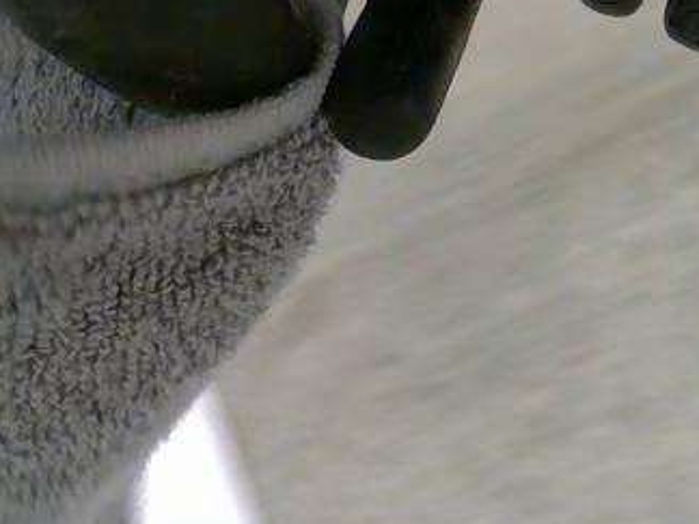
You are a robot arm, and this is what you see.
Q: Guess how far the point at (223,501) is from the lens. Tell me briefly.
A: 62.8 cm or so.
Q: Say how far the point at (549,218) is from the point at (672,333). Tell me briefly.
A: Looks like 12.1 cm.
Q: In this picture, how far from the camera is the point at (549,218)? Tell me briefly.
A: Roughly 63.6 cm from the viewpoint.
Q: Is the point at (395,231) less than 40 cm out from the lens? Reply YES or NO.
A: NO
Q: Measure how far the point at (395,231) and the point at (590,89) are from each other. Tell me briefly.
A: My estimate is 18.6 cm.
Q: Tell me the distance from the viewpoint to the point at (672,333). Tell me briefly.
A: Estimated at 58.8 cm.
